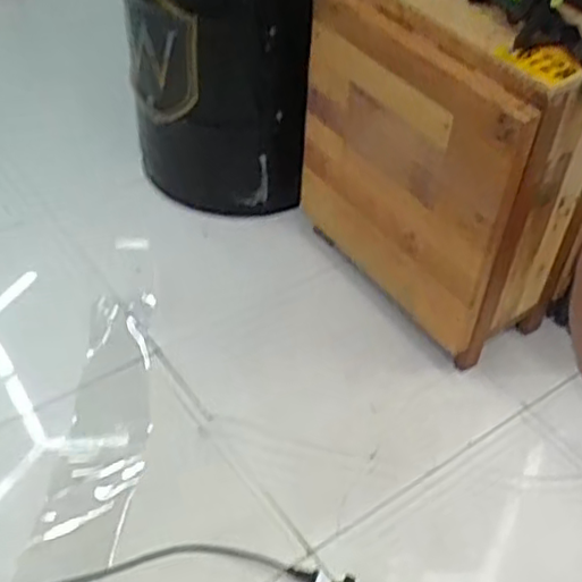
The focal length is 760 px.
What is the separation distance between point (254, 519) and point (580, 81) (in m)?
0.984

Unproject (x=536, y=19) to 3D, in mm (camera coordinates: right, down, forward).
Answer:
(417, -461, 1284)

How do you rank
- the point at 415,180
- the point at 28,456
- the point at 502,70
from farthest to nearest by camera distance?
the point at 28,456
the point at 415,180
the point at 502,70

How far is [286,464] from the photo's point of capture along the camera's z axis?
1.545 meters

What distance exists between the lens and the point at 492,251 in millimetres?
1463

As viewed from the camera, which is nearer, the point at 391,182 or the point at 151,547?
the point at 151,547

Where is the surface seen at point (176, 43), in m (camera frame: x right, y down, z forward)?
(-0.271, -0.587, 1.824)

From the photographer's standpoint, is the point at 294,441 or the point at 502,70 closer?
the point at 502,70

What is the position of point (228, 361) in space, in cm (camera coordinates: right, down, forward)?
(-14.3, 16.2, 174.5)

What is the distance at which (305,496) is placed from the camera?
149.6 cm

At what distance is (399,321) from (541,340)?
33.8cm

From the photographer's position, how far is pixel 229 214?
2006 millimetres

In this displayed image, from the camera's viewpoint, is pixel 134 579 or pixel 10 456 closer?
pixel 134 579

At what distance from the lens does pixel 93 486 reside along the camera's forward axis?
4.918 ft

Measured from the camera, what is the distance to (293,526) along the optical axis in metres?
1.450

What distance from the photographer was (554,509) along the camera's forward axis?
4.843 ft

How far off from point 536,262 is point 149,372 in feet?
2.838

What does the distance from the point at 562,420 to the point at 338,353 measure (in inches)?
19.99

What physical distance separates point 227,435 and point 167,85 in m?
0.834

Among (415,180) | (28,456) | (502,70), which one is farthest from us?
(28,456)

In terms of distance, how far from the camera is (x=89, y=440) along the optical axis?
5.359 feet

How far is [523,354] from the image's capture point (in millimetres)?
1763

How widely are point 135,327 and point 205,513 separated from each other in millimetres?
488
